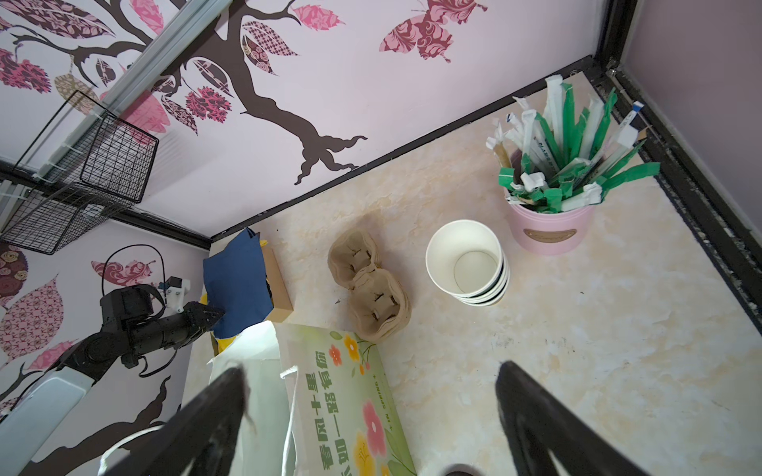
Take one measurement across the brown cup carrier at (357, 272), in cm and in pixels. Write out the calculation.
Physical size: about 21.8 cm
Edge pixels: (337, 238), (393, 333)
Apparent size = sqrt((393 - 337)^2 + (333 - 238)^2) = 110 px
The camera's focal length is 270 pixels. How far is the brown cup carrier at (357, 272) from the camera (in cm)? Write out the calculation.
Distance from the camera = focal length * physical size / apparent size = 270 * 21.8 / 110 = 53.5 cm
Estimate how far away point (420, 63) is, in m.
0.522
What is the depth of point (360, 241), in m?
0.563
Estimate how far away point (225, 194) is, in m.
0.789
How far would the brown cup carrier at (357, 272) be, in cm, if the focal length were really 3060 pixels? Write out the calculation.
Distance from the camera = focal length * physical size / apparent size = 3060 * 21.8 / 110 = 606.4 cm
